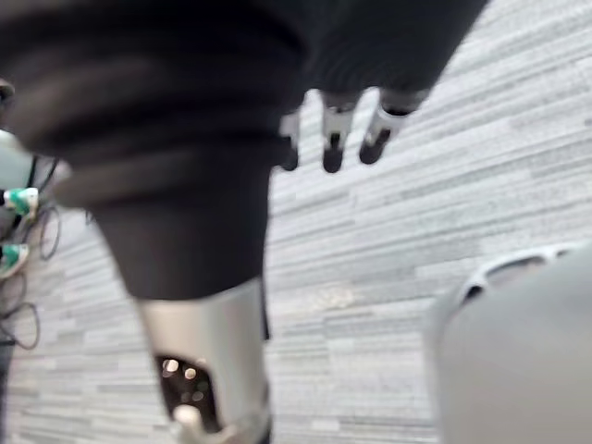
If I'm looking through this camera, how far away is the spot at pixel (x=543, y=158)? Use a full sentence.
From the look of it, the spot at pixel (x=543, y=158) is 44.9 cm from the camera.
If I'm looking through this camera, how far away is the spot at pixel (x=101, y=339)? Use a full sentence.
From the look of it, the spot at pixel (x=101, y=339) is 91.8 cm from the camera.
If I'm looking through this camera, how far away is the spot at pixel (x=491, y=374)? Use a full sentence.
From the look of it, the spot at pixel (x=491, y=374) is 18.9 cm from the camera.
